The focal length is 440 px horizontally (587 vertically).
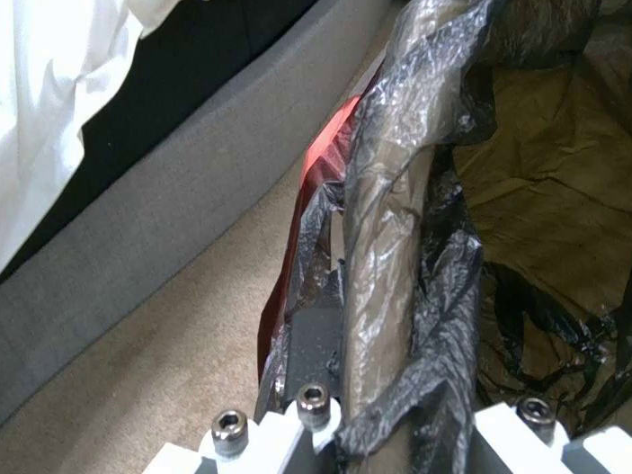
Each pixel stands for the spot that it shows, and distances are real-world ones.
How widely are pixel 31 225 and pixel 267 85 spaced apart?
0.41 meters

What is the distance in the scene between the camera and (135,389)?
0.59 meters

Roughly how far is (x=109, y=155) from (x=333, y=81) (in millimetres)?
487

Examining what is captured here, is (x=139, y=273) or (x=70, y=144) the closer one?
(x=70, y=144)

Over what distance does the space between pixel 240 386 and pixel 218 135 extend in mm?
300

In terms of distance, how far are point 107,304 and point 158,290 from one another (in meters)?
0.08

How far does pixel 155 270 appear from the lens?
0.68 m

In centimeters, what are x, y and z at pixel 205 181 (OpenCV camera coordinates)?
(-17.5, -6.6, 70.2)

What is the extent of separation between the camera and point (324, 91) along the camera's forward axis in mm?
895

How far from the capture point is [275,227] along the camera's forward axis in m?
0.75

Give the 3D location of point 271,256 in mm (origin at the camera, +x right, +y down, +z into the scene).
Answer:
(-72, 24, 709)

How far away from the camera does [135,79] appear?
0.57 meters

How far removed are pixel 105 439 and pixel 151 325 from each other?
0.14 metres

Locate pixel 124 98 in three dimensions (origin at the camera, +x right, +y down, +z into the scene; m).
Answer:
(-0.242, -0.131, 0.562)

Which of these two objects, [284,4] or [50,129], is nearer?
[50,129]

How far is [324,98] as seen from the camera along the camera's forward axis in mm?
894

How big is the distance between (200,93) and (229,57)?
0.07 metres

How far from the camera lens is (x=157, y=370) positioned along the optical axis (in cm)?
60.0

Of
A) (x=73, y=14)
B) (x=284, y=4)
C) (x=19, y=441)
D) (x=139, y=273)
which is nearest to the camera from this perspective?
(x=73, y=14)

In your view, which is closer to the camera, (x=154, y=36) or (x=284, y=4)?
(x=154, y=36)

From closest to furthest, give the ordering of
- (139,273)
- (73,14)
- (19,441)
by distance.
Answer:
1. (73,14)
2. (19,441)
3. (139,273)

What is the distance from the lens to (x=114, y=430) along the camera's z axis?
0.55m

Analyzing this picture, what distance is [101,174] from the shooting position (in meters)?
0.57
